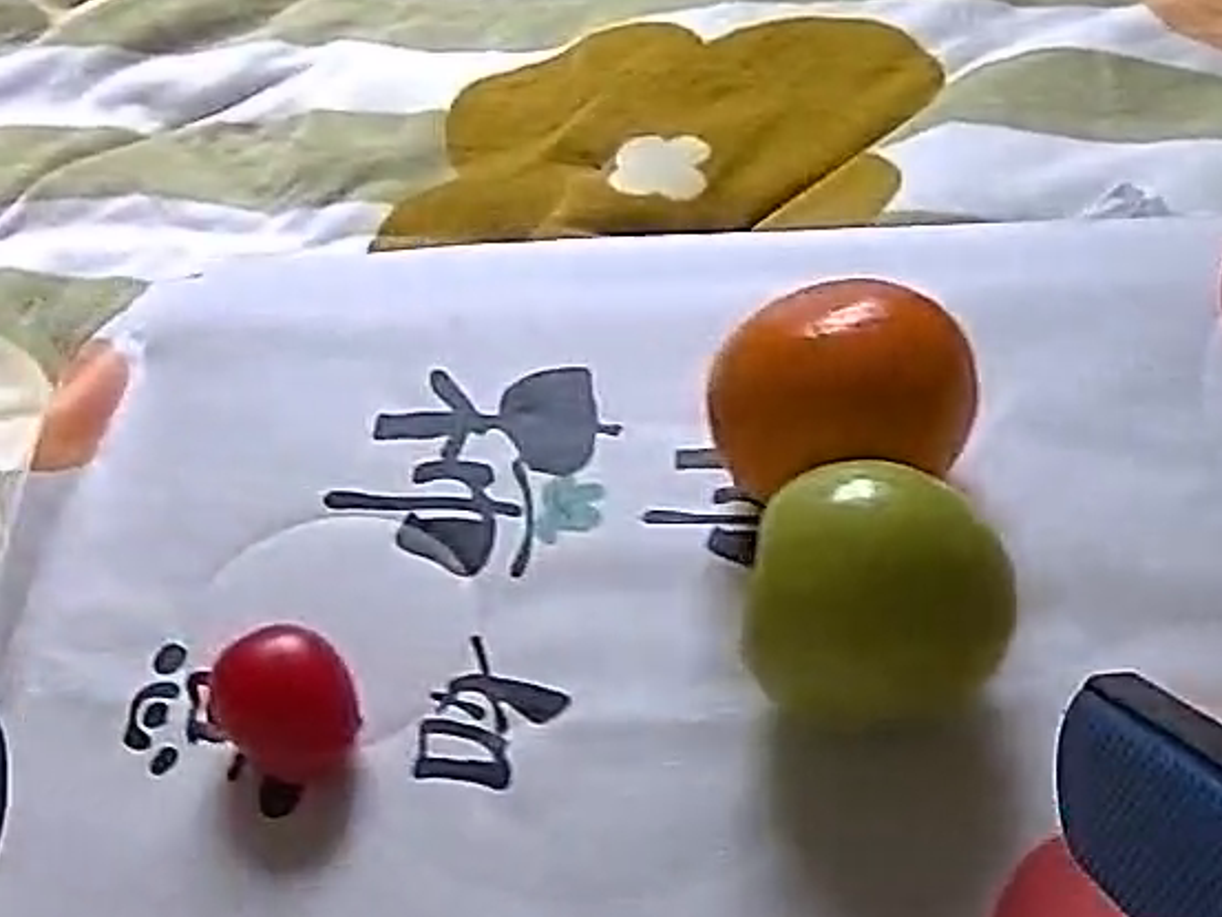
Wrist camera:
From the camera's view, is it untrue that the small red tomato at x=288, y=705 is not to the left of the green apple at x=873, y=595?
yes
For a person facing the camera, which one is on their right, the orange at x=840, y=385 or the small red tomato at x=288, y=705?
the small red tomato
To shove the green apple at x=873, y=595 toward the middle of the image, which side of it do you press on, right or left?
right
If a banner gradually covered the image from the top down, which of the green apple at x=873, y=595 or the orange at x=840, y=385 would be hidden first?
the orange
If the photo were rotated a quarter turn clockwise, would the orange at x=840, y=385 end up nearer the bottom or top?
bottom
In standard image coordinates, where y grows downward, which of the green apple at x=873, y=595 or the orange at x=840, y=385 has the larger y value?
the green apple
